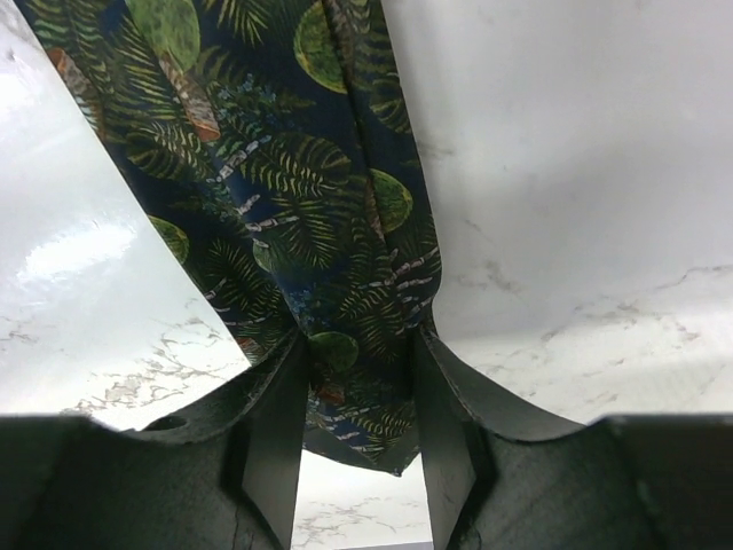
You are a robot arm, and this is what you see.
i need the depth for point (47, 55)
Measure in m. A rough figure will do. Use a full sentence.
Measured from the camera, point (47, 55) is 0.09 metres away.
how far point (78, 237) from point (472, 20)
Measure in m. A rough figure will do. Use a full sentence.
The vector from point (78, 237) to point (472, 20) has a length of 0.12 metres.
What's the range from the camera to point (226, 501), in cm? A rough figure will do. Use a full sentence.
From the lens, point (226, 501) is about 6 centimetres away.
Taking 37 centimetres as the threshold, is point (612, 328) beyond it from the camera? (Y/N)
N.
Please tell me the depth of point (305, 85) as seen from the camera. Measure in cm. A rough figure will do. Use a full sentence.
The camera is separated from point (305, 85) by 9 centimetres.
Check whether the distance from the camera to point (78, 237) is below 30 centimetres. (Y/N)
Y.
